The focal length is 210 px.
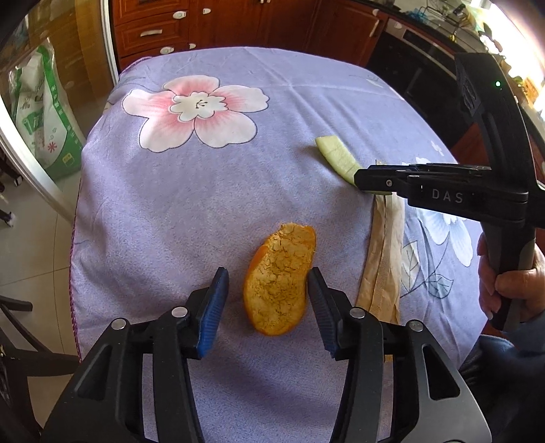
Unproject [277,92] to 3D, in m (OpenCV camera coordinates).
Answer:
(0.014, -0.172, 0.240)

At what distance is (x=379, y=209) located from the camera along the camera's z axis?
0.565 feet

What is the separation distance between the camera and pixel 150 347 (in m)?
0.06

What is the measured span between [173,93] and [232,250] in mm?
213

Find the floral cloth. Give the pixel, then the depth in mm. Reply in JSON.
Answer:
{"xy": [204, 191], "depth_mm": 153}

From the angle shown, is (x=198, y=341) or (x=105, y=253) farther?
(x=105, y=253)

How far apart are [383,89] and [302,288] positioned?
48.7 centimetres

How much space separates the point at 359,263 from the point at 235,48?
0.45 m

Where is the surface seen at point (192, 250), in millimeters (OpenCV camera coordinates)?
(-49, 19, 131)

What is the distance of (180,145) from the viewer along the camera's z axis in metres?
0.17

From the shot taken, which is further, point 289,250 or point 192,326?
point 289,250

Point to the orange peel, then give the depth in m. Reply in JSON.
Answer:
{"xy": [281, 277], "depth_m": 0.113}

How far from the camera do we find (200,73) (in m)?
0.24

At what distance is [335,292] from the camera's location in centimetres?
9.1

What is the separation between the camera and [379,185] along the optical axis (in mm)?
152

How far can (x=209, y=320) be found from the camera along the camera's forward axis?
8.0 centimetres

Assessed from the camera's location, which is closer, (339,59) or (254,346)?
(254,346)

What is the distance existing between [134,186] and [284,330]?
153mm
